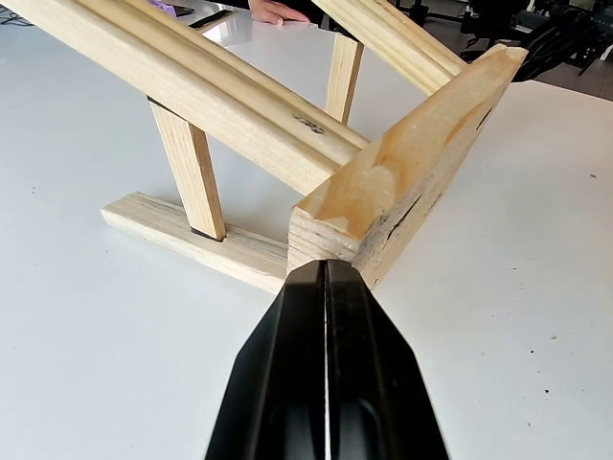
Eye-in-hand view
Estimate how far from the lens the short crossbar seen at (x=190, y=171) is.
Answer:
6.6 in
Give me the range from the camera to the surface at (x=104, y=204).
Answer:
10.6 in
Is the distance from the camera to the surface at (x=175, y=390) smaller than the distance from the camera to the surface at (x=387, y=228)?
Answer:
no
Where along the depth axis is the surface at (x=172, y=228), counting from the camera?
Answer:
9.0 in
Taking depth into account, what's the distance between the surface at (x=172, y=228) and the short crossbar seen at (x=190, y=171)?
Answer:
3.1 in
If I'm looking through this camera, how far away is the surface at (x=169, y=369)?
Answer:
6.8 in
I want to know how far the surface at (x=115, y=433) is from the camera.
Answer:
5.9 in
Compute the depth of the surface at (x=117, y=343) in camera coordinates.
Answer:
7.1 in
